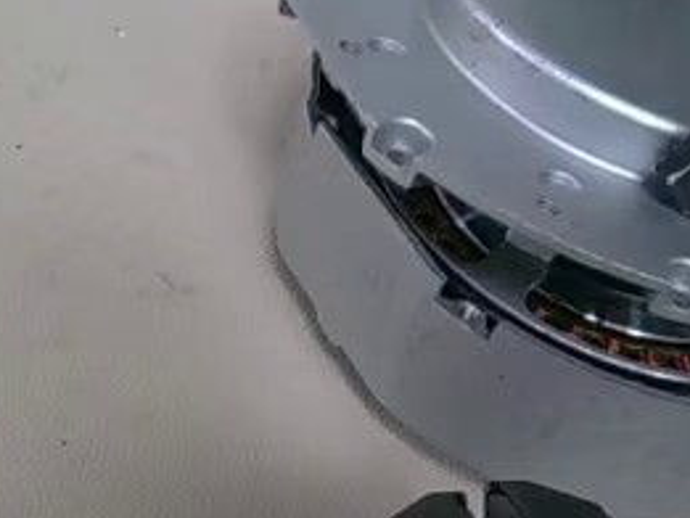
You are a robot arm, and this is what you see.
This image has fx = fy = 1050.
Operator: Tell me the distance between the camera and the motor housing located at (572, 424). Measure in centimetres. A rough figure will do. Reply in plain English.
Robot: About 13 centimetres.
Operator: How far is the motor housing located at (572, 424) located from the point at (38, 434) (centimetres)? A rough figure will do. Reply in plain English.
Robot: Best guess: 7 centimetres.
Operator: What depth would a depth sensor at the camera report for the point at (186, 511) (centimetres)? A rough figure will do. Reply in plain English.
Robot: 13 centimetres.
Operator: From where this photo was taken, how far away is the point at (638, 228) (centimetres)? A rough figure will do. Reply in plain English.
Robot: 12 centimetres.
Operator: If I drew a straight line from the point at (519, 384) to the point at (635, 186), how long would it be (centimetres)? A rough figure will do. Reply in plain English.
Robot: Around 3 centimetres, point to point.
Operator: What's the distance from my viewpoint to the point at (635, 186) (centimetres)? A rough figure will do. Reply in plain English.
Robot: 13 centimetres.
Operator: Need depth of the point at (519, 384) from the camera. Measure in centimetres. A rough figure will do. Reply in plain English.
Robot: 13 centimetres or so.
Operator: Tell me the distance between the camera and the point at (212, 241). Measure in centimetres. A rough figure will do. Reply in plain English.
Robot: Somewhere near 16 centimetres.
